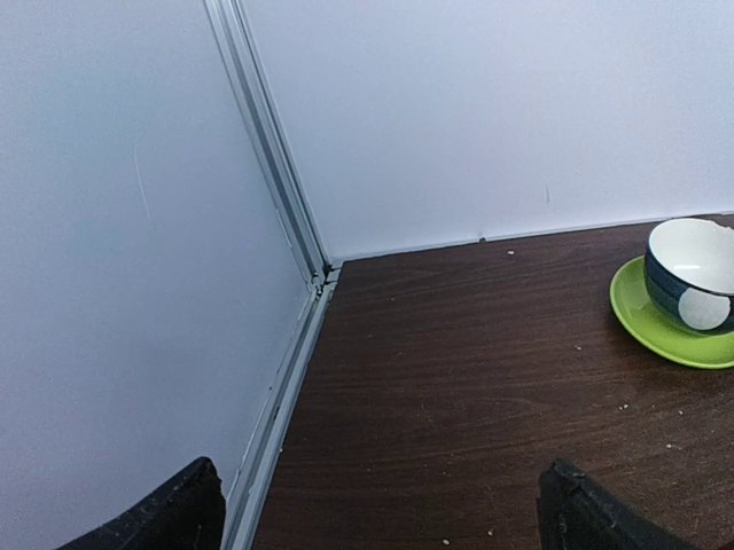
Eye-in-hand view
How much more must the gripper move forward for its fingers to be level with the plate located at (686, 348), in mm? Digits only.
129
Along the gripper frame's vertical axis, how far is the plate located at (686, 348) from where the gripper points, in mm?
52 down
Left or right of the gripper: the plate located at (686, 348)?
right
